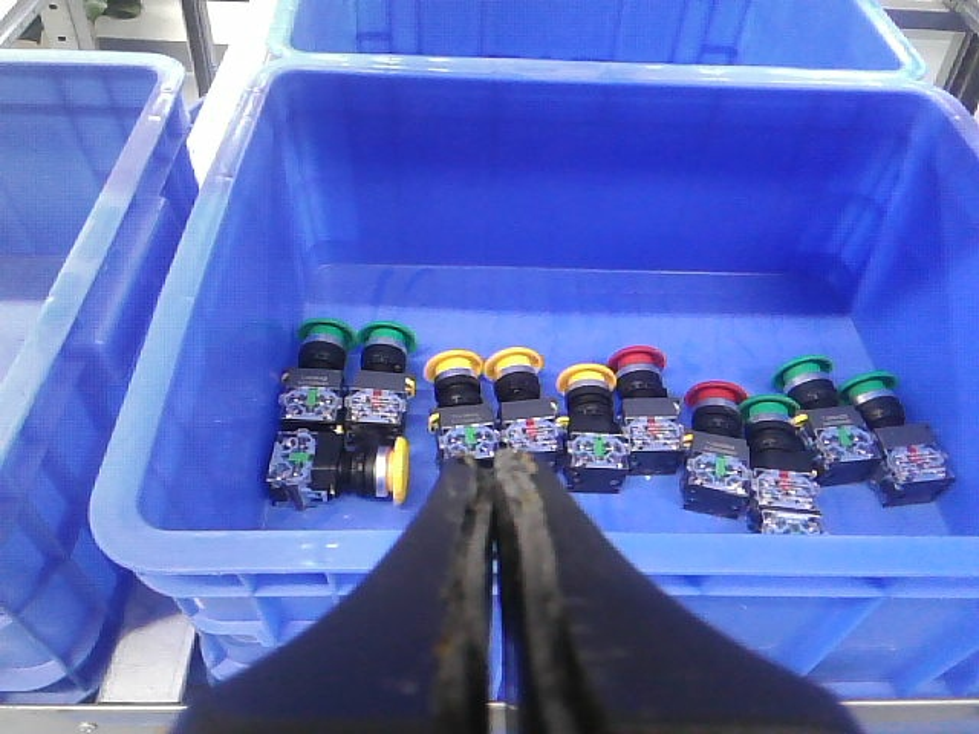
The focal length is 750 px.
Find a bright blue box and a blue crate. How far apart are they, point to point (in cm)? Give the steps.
Bright blue box: at (797, 34), depth ≈ 63.6 cm
Blue crate: at (89, 133), depth ≈ 47.7 cm
Difference in the image plane ≈ 52.6 cm
Depth difference = 63.6 - 47.7 = 15.9 cm
Straight-line distance = √(difference in the image plane² + depth difference²) = √(52.6² + 15.9²) = 55.0 cm
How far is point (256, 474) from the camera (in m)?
0.408
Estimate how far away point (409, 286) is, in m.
0.553
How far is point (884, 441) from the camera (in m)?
0.446
